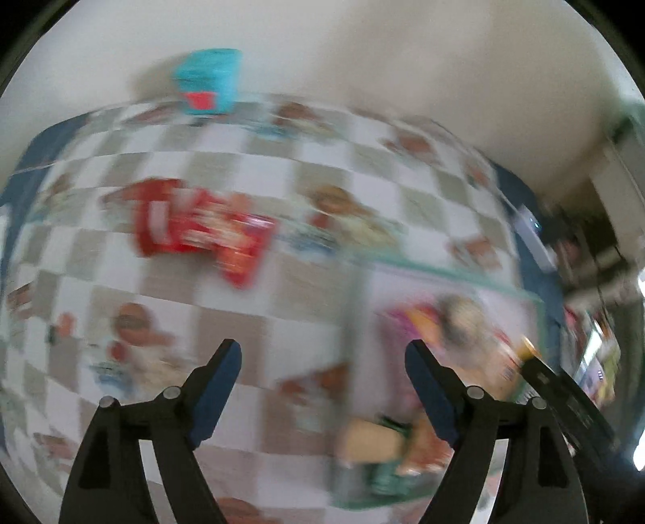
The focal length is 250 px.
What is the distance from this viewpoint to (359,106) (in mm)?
338

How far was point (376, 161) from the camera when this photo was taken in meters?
0.30

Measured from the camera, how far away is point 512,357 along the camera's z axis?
7.69 inches

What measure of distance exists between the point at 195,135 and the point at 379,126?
0.27 m

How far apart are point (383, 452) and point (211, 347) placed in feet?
0.55

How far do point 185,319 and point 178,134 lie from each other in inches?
10.14

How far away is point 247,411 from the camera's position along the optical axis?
0.604 ft

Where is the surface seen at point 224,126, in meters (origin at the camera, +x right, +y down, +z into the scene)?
(-0.133, -0.208, 0.277)

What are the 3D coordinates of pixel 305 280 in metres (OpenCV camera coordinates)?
(-0.015, 0.004, 0.232)

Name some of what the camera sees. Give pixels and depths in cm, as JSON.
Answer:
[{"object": "tray", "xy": [442, 273], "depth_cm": 23.8}, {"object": "checked table", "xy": [121, 290], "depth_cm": 18.9}, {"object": "teal box", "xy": [208, 81], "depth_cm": 21.7}]

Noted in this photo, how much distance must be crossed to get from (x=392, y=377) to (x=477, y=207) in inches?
11.41

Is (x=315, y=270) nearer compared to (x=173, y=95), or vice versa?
(x=315, y=270)

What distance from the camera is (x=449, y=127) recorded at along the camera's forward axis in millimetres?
351

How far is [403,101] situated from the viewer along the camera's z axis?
0.32 m

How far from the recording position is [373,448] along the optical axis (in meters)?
0.15

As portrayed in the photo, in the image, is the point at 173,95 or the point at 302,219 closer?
the point at 302,219

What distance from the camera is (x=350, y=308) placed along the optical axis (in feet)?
0.76

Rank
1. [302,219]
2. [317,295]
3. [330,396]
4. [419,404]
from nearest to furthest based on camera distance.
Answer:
[419,404], [330,396], [317,295], [302,219]
